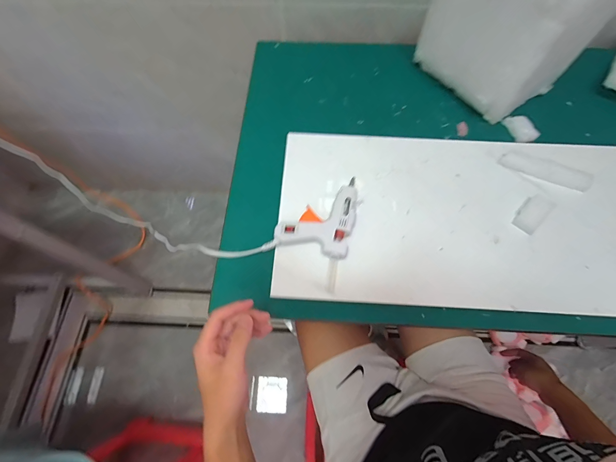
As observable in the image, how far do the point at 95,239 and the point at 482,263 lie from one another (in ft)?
5.103

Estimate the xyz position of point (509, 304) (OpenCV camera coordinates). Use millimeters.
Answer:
(284, 104, 423)

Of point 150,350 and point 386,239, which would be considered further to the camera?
point 150,350

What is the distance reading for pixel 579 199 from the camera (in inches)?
19.20

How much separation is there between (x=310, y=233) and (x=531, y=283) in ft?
1.086

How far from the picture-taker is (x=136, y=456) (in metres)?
0.898

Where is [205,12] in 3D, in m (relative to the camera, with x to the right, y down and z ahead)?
(-0.235, -0.504, 0.690)

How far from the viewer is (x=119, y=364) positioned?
3.662 feet

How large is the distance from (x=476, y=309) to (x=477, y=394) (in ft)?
0.575

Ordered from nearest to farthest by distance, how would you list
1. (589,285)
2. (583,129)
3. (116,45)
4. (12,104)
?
1. (589,285)
2. (583,129)
3. (116,45)
4. (12,104)

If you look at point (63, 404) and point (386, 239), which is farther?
point (63, 404)

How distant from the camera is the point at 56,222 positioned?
4.576 ft

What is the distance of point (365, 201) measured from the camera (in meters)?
0.493

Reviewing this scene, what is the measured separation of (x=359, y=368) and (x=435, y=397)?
0.422 feet

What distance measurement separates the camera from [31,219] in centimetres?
134.9

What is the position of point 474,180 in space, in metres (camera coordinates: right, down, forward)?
(0.282, -0.086, 0.509)

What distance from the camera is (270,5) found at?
2.168 feet

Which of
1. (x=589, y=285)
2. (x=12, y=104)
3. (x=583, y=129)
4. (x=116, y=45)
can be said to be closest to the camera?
(x=589, y=285)

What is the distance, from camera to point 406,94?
0.595 metres

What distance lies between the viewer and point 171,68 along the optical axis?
0.787m

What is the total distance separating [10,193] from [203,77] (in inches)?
49.07

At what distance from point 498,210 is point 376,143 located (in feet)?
0.744

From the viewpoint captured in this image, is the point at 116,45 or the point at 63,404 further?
the point at 63,404
